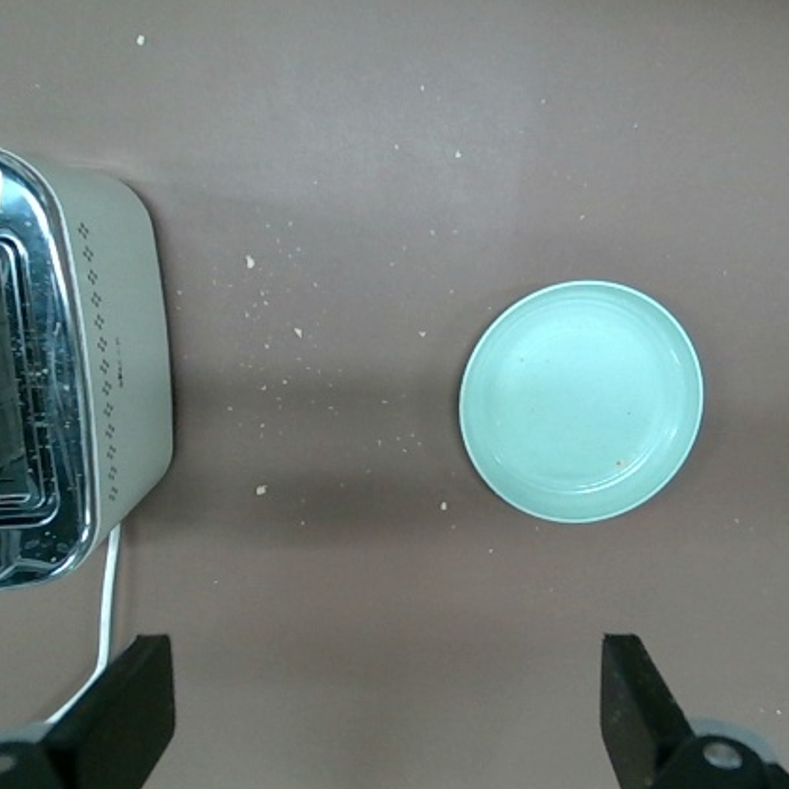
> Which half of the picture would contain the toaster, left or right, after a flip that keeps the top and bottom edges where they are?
right
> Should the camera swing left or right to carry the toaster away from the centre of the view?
right
